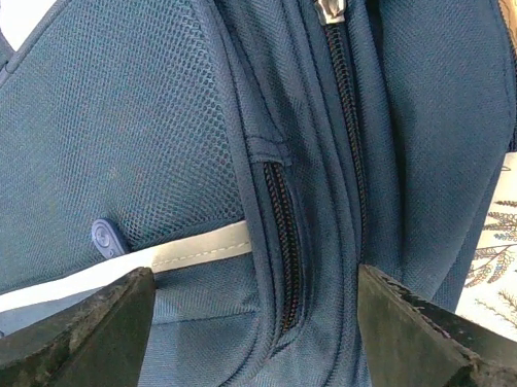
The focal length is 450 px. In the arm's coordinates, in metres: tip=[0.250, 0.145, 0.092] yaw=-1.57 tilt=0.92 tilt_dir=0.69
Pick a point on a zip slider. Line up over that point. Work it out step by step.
Zip slider: at (329, 2)
Going straight down, the gripper lands at: (253, 276)
Error right in the image ~ 0.021 m
Error up in the image ~ 0.084 m
Image right, in the arm's axes = (cos(yaw), sin(yaw)) = (cos(-1.57), sin(-1.57)) = (0.001, -1.000)
Image up, in the arm's axes = (-sin(yaw), cos(yaw)) = (1.000, 0.001)
Move = error right * image right + error up * image up = 0.021 * (0.001, -1.000) + 0.084 * (1.000, 0.001) = (0.084, -0.021) m
Goal = tip + move = (0.250, 0.145) + (0.084, -0.021) = (0.334, 0.124) m
Distance to move = sqrt(0.084**2 + (-0.021)**2) = 0.087 m
Lined up to begin with (within 0.02 m)? 0.087 >= 0.02, so no
